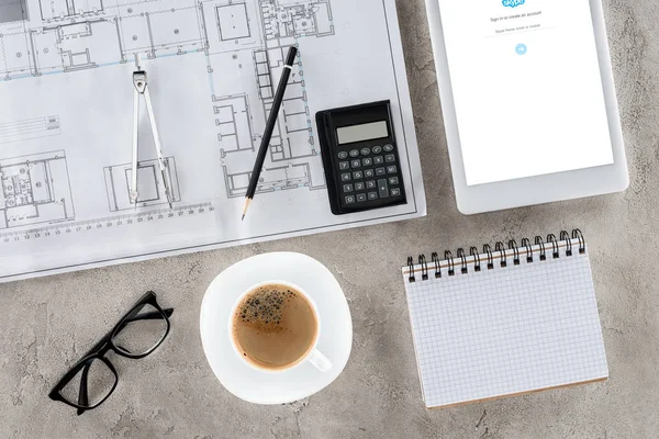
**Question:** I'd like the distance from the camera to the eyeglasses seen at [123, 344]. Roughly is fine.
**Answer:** ~39 inches

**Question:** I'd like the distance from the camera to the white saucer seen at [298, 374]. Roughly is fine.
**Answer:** ~37 inches

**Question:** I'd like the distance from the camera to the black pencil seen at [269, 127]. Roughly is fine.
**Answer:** ~37 inches

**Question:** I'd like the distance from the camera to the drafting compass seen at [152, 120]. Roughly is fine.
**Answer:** ~38 inches

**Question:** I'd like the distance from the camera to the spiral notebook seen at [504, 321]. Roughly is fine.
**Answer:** ~38 inches

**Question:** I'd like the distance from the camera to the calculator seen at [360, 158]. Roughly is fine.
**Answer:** ~37 inches

